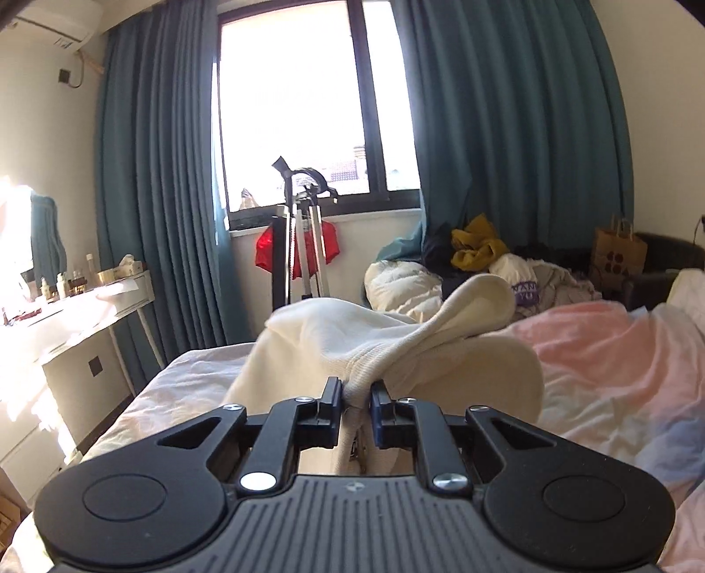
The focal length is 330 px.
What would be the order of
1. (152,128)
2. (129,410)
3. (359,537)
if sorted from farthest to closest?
(152,128) → (129,410) → (359,537)

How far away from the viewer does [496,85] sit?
1.266 m

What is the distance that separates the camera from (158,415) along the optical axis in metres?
0.407

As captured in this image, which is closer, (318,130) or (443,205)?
(443,205)

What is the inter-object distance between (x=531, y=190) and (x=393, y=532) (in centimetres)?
175.2

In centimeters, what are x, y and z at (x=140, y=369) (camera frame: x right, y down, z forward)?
(-134.7, 39.3, 170.9)

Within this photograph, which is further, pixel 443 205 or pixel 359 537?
pixel 443 205

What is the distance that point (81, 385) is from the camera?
4.159 feet

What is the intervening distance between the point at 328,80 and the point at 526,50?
109.5cm

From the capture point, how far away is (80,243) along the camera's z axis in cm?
132.6

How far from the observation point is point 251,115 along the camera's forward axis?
5.039 feet

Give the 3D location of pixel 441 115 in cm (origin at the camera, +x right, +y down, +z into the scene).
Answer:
(38.5, -87.5, 130.0)

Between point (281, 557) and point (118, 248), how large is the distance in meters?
2.058

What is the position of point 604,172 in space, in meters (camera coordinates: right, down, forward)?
(1.396, -0.757, 1.369)

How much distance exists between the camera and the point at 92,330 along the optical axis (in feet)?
3.446

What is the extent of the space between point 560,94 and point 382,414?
1.981m

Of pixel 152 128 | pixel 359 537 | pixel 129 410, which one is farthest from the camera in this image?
pixel 152 128

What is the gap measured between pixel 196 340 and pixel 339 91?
158.9 centimetres

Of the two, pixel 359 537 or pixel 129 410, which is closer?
pixel 359 537

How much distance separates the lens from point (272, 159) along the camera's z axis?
5.301ft

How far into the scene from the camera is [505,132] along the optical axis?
4.375ft

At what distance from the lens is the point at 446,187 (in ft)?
4.466

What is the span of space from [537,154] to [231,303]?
1.747m
